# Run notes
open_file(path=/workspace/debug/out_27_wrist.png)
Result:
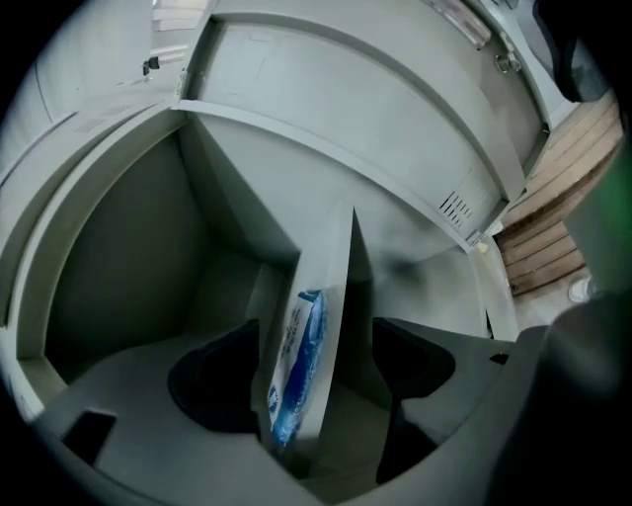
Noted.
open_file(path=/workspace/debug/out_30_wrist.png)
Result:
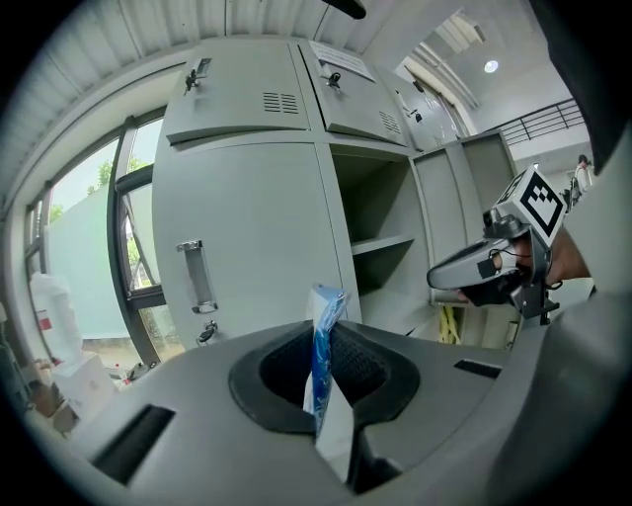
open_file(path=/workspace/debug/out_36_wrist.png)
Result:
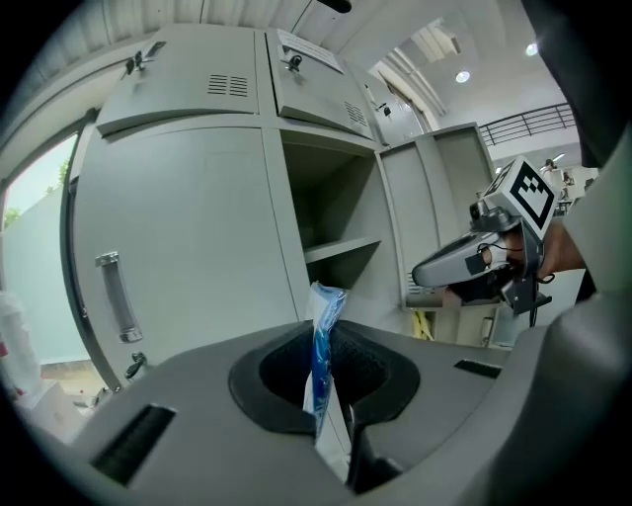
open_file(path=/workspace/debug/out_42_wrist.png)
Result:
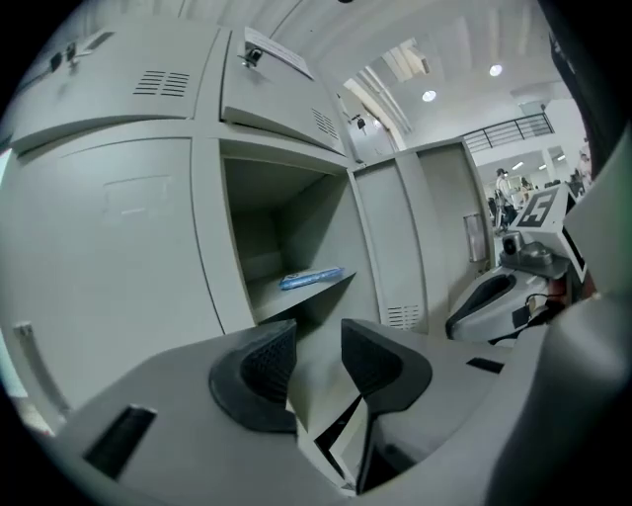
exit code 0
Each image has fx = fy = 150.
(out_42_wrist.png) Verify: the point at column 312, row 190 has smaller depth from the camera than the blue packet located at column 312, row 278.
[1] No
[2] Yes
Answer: [1] No
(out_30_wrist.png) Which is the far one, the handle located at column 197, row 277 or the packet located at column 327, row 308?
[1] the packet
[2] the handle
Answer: [2] the handle
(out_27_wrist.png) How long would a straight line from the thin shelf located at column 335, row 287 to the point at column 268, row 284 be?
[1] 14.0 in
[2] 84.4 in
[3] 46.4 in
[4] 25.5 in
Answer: [1] 14.0 in
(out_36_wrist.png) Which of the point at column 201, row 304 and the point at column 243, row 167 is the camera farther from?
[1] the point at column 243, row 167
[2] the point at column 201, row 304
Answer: [1] the point at column 243, row 167
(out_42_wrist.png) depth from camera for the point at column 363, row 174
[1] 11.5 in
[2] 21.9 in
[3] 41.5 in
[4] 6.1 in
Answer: [1] 11.5 in
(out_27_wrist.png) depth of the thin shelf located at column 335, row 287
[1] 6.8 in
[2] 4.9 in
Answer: [2] 4.9 in
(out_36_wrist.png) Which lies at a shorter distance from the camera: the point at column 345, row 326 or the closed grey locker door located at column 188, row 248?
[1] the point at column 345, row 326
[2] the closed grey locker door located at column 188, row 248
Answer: [1] the point at column 345, row 326
